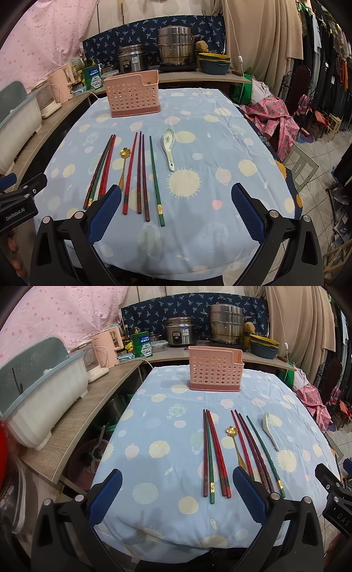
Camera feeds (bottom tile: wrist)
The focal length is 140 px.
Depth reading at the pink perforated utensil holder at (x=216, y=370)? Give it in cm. 39.2 centimeters or so.
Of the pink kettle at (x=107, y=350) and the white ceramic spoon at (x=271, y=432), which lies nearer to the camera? The white ceramic spoon is closest.
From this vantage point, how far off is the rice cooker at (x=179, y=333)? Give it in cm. The camera is 84.0 centimeters from the rice cooker at (x=179, y=333).
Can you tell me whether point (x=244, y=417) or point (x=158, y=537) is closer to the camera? point (x=158, y=537)
